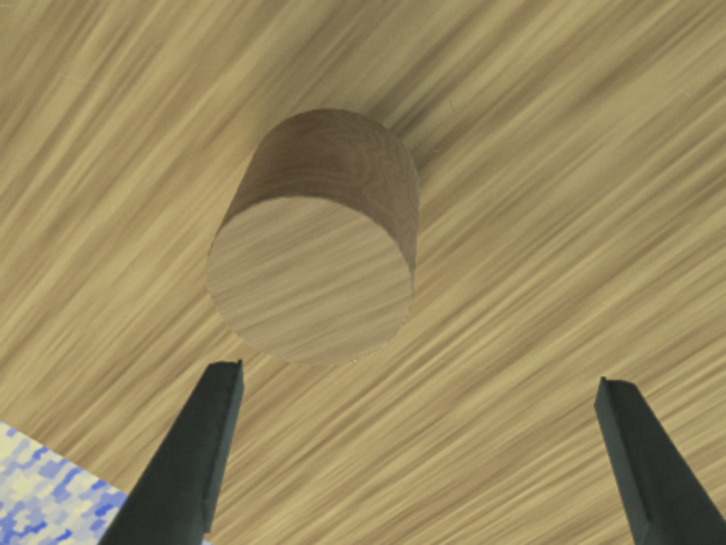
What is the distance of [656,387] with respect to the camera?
0.278 metres

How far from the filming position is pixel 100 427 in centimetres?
31.6

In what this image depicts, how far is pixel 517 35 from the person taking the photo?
211 millimetres

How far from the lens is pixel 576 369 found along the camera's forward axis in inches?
10.89

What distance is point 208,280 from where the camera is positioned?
0.203 meters

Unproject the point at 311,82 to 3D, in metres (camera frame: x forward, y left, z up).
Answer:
(0.225, 0.015, 0.055)

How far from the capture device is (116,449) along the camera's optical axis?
323 millimetres

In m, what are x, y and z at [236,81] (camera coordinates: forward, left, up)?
(0.227, 0.037, 0.056)

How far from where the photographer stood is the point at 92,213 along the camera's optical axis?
25.8 cm

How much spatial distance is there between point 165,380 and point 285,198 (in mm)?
137

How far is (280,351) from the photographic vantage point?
214mm
